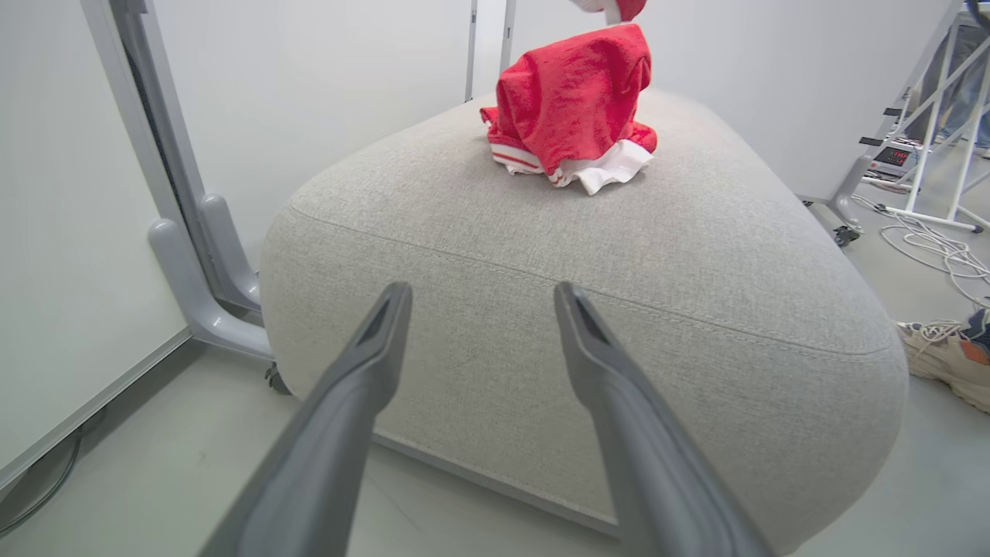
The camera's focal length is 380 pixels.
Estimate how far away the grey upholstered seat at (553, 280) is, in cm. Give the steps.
Physical span ≈ 50.1 cm
Edge pixels: (304, 183), (902, 416)
Apparent span = sqrt((902 - 304)^2 + (416 - 183)^2) = 642 px
Distance from the camera = focal length * physical span / apparent span = 380 * 50.1 / 642 = 29.7 cm
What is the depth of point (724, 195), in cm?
34.8
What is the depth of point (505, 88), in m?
0.326
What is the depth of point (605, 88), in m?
0.321
